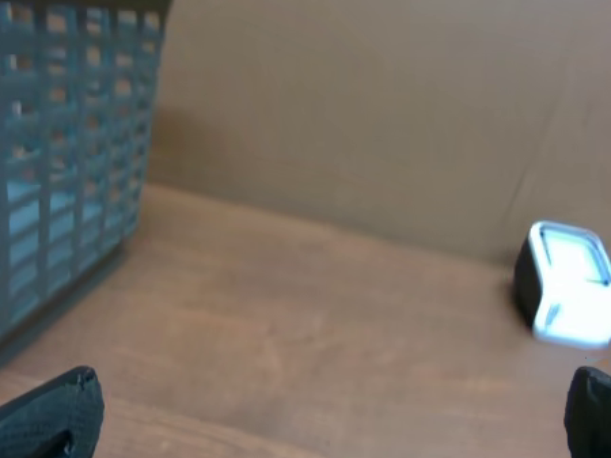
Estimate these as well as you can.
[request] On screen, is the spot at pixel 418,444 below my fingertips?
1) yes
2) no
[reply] 1
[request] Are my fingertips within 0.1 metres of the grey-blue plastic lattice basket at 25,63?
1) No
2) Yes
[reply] 1
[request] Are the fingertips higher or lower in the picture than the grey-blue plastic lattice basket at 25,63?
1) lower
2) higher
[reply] 1
